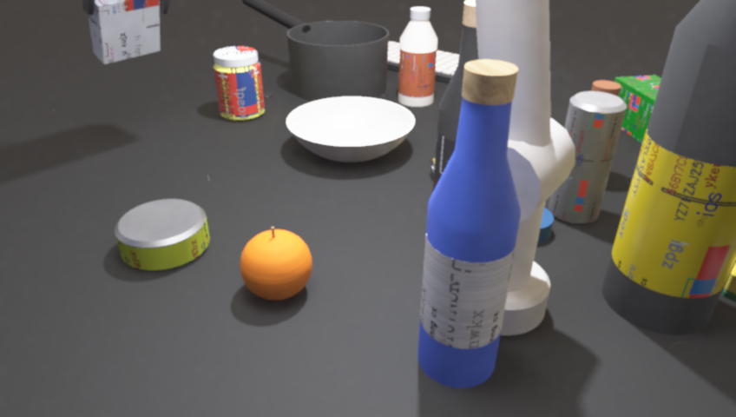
[request] camera to the jar at pixel <239, 83> distance pls
1) 807 millimeters
2) 443 millimeters
[reply] 1)
[request] Distance of the spot at <695, 228> from the lens?
1) 87 millimeters
2) 881 millimeters
3) 407 millimeters
4) 188 millimeters
[reply] 3)
[request] What's the range from the camera to the can at pixel <162, 234>?
1) 258 millimeters
2) 519 millimeters
3) 1044 millimeters
4) 128 millimeters
[reply] 2)
[request] Give an estimate of the distance between the bowl at pixel <351, 127> and the spot at <627, 361>.
1) 984 millimeters
2) 1964 millimeters
3) 493 millimeters
[reply] 3)
[request] What is the distance between the camera and the pot at pixel <332, 62>?
1) 869 millimeters
2) 399 millimeters
3) 183 millimeters
[reply] 1)
[request] Give the depth of the bowl at pixel <351, 127> relative to the camera.
1) 1207 millimeters
2) 802 millimeters
[reply] 2)
